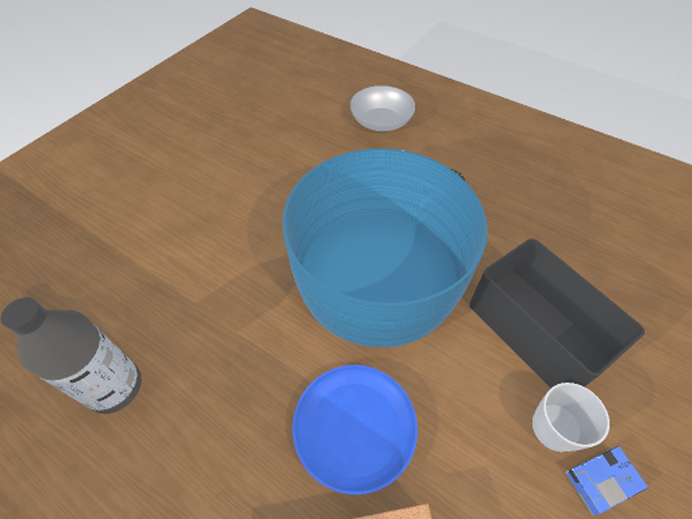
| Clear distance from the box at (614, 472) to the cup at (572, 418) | 1.3 centimetres |
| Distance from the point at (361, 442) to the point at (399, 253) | 26.6 centimetres |
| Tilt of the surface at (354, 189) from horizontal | 86° |
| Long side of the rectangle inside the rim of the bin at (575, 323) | 15.9 centimetres |
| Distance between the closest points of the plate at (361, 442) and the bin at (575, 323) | 15.0 centimetres |
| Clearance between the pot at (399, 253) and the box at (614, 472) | 20.4 centimetres |
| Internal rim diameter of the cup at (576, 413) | 6.1 centimetres |
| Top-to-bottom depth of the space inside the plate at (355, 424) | 1.4 centimetres |
